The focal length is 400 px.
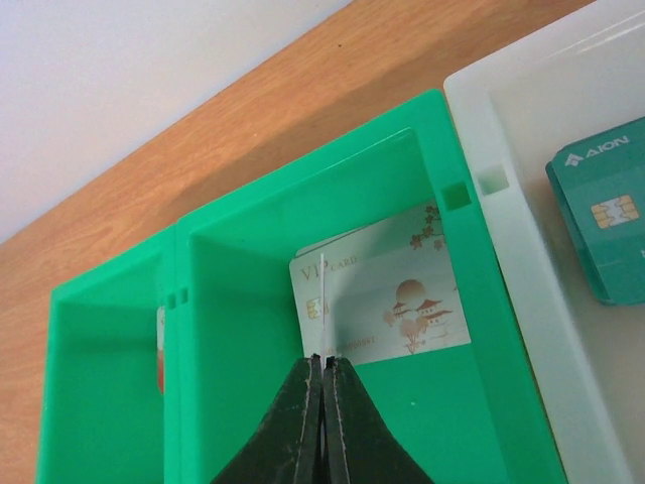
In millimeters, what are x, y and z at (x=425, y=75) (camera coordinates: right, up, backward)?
(56, 87, -209)

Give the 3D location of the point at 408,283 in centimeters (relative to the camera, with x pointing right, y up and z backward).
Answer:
(3.7, -1.9, -16.5)

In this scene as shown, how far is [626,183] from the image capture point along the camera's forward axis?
0.12 metres

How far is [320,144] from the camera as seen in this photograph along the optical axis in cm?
24.1

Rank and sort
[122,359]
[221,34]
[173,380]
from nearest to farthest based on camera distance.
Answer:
[173,380], [122,359], [221,34]

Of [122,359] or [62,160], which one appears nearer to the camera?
[122,359]

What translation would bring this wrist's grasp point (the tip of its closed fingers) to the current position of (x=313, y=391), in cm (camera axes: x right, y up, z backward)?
(-0.2, 0.5, 1.9)

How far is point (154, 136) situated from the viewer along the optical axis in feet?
1.18

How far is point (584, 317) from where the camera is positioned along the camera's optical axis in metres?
0.14

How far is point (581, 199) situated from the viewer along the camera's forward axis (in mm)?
131

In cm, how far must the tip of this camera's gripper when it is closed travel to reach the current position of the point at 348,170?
7.1

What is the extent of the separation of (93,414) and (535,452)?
22.8cm

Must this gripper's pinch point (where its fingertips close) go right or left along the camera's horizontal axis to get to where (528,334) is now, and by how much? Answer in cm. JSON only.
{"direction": "right", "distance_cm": 4.7}

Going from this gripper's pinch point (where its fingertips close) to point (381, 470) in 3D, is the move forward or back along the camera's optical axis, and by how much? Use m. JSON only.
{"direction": "back", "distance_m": 0.044}

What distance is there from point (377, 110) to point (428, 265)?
10.3 cm

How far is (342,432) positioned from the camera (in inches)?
2.45

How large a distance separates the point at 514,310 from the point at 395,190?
0.07 metres

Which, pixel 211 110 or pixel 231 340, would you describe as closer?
pixel 231 340

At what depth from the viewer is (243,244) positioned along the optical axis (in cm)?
18.0

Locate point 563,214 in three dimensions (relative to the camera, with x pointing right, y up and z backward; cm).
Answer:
(8.6, 0.9, -13.8)

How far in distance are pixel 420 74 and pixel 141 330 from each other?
9.15 inches

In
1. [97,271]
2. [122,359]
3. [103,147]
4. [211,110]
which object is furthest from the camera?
[103,147]

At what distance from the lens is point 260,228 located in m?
0.17

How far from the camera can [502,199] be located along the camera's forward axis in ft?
0.32

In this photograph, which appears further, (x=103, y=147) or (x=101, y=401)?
(x=103, y=147)

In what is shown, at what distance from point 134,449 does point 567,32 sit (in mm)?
281

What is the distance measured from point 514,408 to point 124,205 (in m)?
0.36
